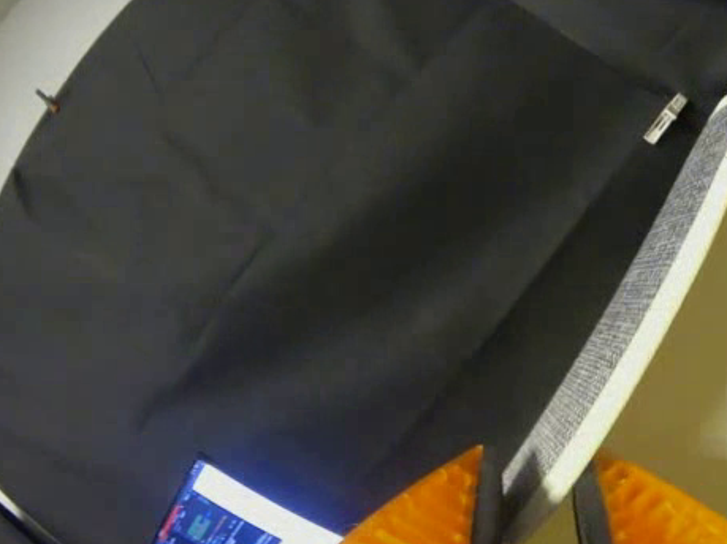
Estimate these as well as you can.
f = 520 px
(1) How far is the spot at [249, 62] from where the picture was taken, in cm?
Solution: 99.1 cm
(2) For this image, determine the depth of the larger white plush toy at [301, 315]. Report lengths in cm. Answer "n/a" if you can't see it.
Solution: n/a
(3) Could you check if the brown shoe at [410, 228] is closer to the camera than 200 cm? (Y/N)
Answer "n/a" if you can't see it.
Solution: n/a
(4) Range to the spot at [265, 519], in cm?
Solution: 79.2 cm
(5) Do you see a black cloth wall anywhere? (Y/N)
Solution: Y
